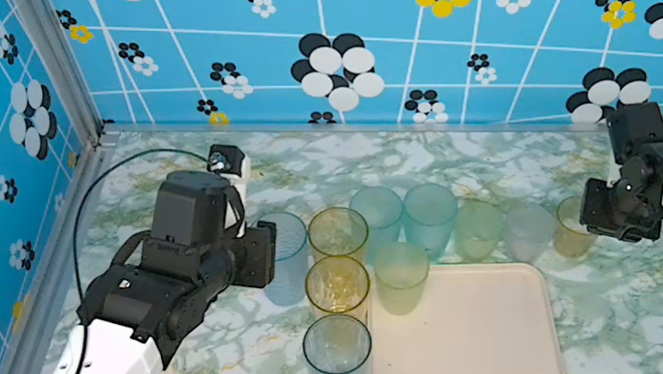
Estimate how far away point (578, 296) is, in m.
1.016
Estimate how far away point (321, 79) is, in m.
1.192
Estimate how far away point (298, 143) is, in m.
1.215
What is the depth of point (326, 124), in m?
1.269
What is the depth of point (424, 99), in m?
1.233
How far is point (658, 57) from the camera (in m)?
1.127
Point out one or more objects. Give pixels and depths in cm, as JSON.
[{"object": "grey-blue clear cup", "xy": [343, 344], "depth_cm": 85.2}, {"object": "amber cup back", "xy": [349, 233], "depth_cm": 97.4}]
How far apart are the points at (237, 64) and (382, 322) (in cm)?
52.0
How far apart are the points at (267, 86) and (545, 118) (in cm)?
52.4
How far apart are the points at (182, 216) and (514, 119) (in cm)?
82.4
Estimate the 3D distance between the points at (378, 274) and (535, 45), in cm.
49.7
